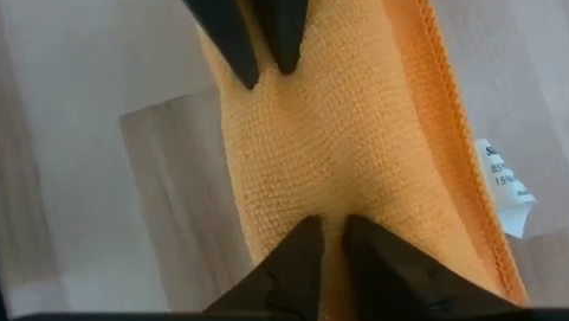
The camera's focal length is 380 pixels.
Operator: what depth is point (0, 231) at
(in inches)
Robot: 4.4 inches.
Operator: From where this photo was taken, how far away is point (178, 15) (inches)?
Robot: It's roughly 4.2 inches from the lens.
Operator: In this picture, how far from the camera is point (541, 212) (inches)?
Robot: That's 3.9 inches.
